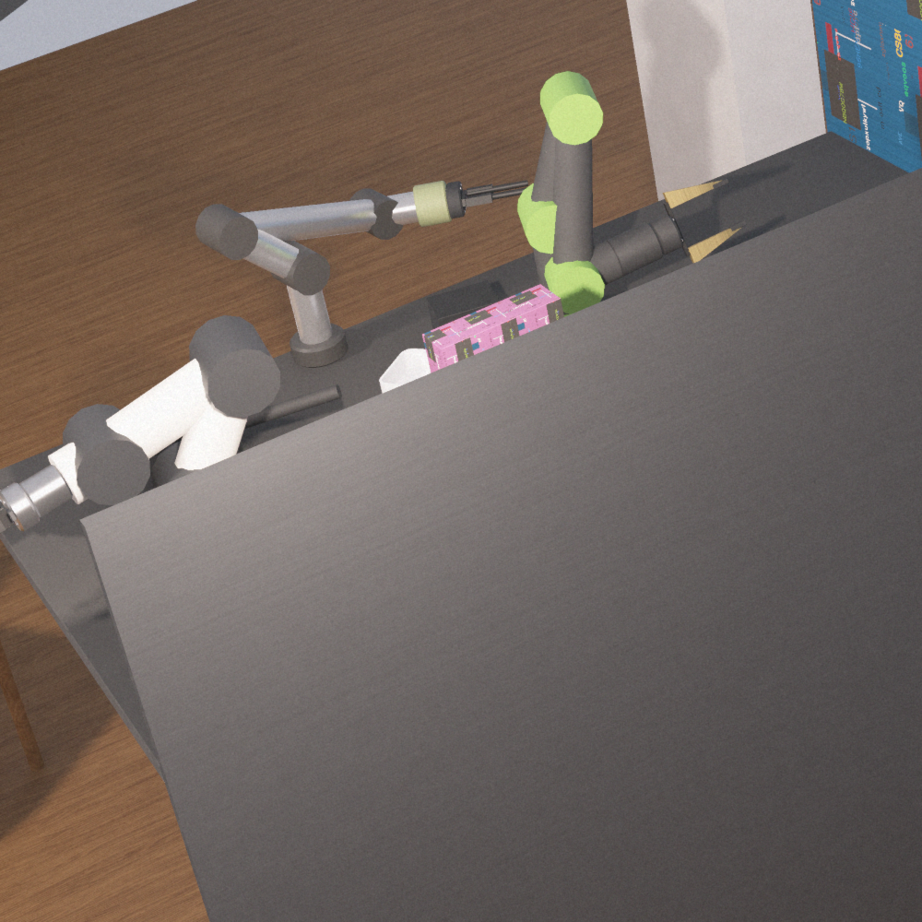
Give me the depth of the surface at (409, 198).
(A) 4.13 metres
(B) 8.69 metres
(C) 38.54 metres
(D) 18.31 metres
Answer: (A) 4.13 metres
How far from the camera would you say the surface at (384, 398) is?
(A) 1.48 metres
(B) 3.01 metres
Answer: (B) 3.01 metres
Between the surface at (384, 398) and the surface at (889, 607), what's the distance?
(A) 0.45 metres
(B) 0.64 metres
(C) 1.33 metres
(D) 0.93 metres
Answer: (D) 0.93 metres
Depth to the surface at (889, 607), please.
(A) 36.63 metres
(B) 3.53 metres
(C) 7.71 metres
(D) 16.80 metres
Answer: (B) 3.53 metres
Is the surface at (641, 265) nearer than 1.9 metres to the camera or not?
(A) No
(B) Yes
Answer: (A) No
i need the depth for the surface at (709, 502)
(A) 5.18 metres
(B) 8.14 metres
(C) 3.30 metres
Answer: (C) 3.30 metres
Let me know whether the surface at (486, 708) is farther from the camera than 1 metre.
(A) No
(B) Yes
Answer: (B) Yes
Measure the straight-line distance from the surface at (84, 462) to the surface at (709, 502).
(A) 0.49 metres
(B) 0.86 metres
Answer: (B) 0.86 metres
